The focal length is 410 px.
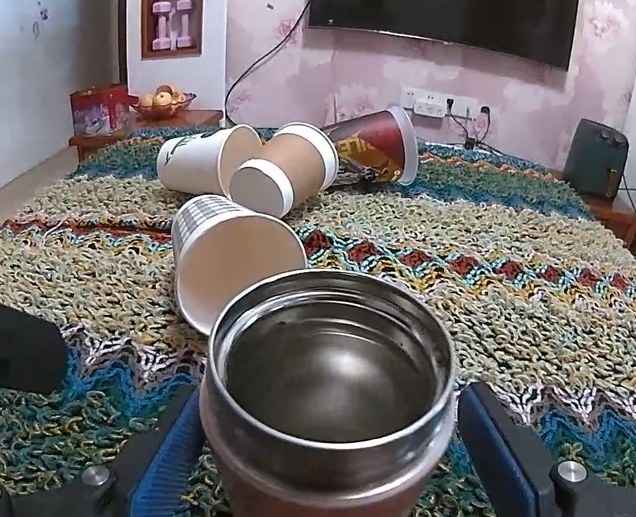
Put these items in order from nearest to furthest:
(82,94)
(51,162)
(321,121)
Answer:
(82,94)
(321,121)
(51,162)

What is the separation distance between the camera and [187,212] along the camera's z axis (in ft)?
0.80

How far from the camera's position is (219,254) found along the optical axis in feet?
0.67

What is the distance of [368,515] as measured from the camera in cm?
7.8

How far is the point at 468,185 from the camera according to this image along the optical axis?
18.18 inches

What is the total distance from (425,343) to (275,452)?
4.9 centimetres

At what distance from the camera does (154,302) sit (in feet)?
0.84

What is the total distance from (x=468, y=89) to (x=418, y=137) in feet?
1.00

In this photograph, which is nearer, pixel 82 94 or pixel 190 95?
pixel 82 94

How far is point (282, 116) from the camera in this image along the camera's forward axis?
1.72m

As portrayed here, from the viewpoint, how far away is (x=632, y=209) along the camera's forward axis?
4.444 feet

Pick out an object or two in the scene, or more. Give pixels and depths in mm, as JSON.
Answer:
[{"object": "pink steel-lined cup", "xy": [330, 429], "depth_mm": 98}, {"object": "knitted cloth", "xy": [563, 276], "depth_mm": 305}]

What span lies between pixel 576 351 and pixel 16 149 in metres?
2.81

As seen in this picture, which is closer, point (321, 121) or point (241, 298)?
point (241, 298)

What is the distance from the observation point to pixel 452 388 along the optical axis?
0.09m

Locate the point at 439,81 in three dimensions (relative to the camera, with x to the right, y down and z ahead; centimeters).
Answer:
(49.8, -74.6, 155.4)

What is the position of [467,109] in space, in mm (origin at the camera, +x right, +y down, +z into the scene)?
(628, -640, 1591)

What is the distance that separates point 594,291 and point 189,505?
0.33m
